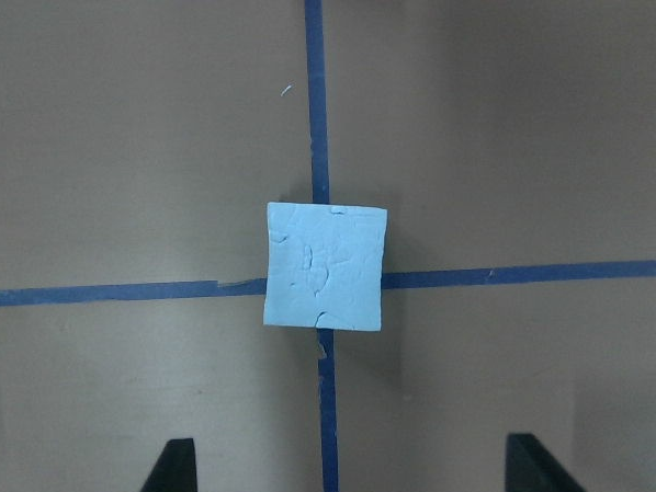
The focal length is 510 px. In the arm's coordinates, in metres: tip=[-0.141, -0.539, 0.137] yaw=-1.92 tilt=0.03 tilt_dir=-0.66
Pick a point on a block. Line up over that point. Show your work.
Block: pixel (325, 265)
Spot straight below the gripper: (328, 337)
Offset right in the image ~ -0.002 m
Offset up in the image ~ 0.049 m
Image right, in the arm's axes = (cos(yaw), sin(yaw)) = (cos(-1.92), sin(-1.92)) = (-0.342, -0.940)
Image up, in the arm's axes = (-sin(yaw), cos(yaw)) = (0.940, -0.342)
Move = offset right * image right + offset up * image up = -0.002 * (-0.342, -0.940) + 0.049 * (0.940, -0.342) = (0.047, -0.015) m
Goal = tip + move = (-0.141, -0.539) + (0.047, -0.015) = (-0.094, -0.554) m
Distance to move = sqrt(0.047**2 + (-0.015)**2) = 0.049 m
Already lined up (within 0.02 m)? 0.049 >= 0.02, so no
